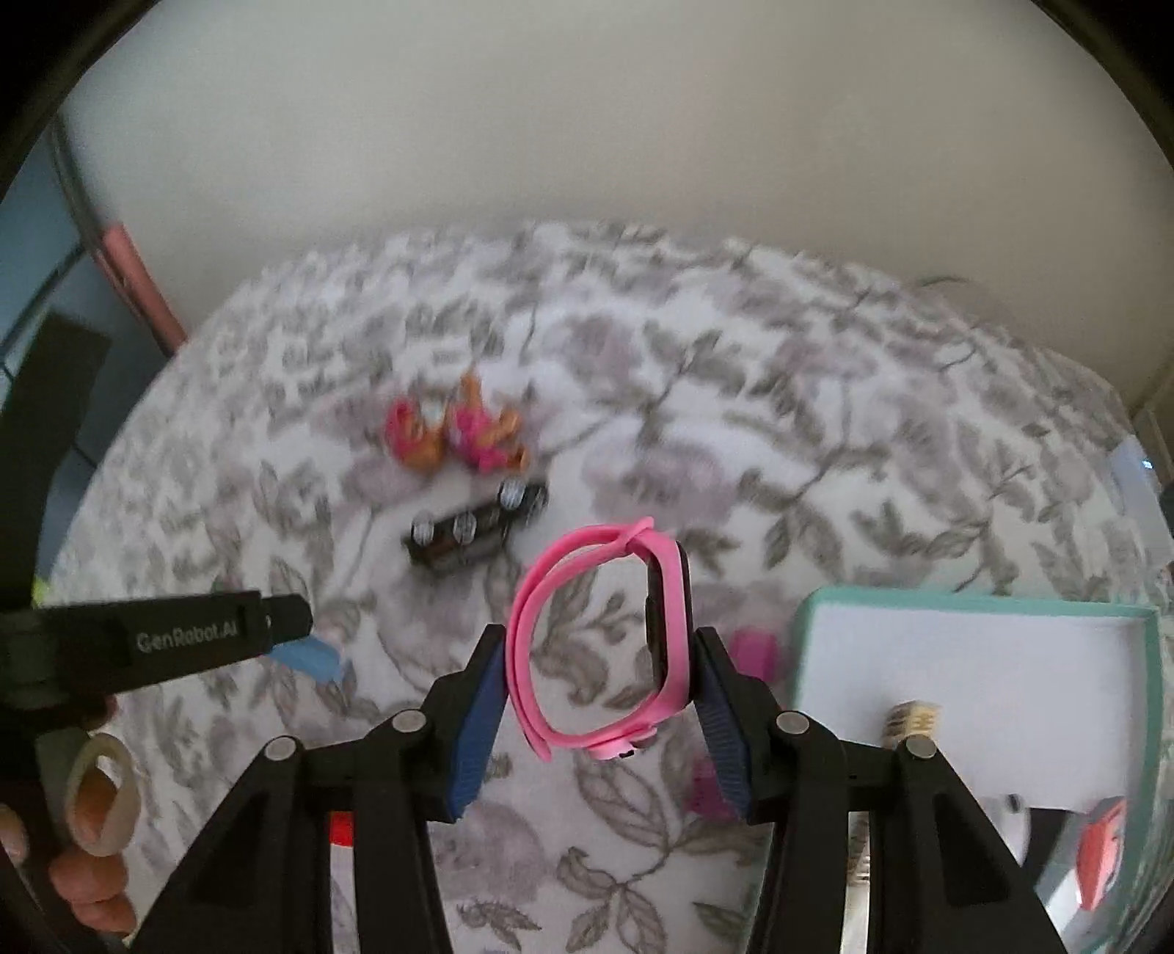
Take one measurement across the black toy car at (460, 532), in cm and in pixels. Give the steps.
True size ≈ 6.8 cm
Edges: (409, 554), (548, 496)
Size in pixels = √((548 − 409)² + (554 − 496)²) = 151 px
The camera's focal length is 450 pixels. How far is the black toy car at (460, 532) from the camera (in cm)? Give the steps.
Depth = focal length × true size / size in pixels = 450 × 6.8 / 151 = 20.3 cm
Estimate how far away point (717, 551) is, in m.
0.202
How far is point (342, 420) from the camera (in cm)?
26.6
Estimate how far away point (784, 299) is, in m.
0.286
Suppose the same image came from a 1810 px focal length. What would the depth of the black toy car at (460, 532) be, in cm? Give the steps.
Depth = focal length × true size / size in pixels = 1810 × 6.8 / 151 = 81.5 cm
